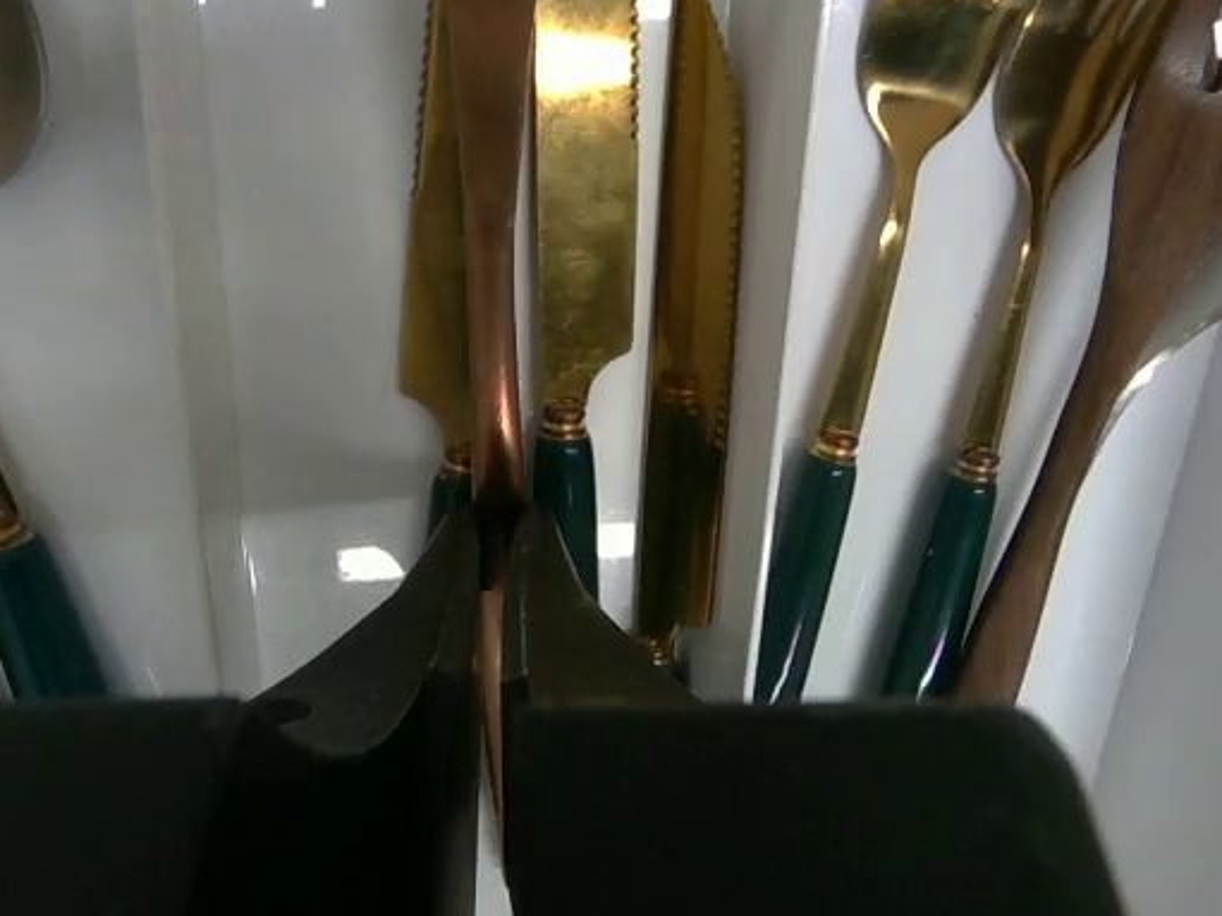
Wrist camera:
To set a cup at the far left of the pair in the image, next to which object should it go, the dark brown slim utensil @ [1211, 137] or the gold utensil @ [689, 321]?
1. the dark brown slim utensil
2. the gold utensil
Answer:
2.
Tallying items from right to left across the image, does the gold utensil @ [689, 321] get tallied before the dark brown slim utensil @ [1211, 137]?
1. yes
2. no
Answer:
2.
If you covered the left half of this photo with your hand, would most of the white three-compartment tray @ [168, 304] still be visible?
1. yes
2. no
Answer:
2.
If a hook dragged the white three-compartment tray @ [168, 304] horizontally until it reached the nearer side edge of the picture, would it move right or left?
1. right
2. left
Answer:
2.
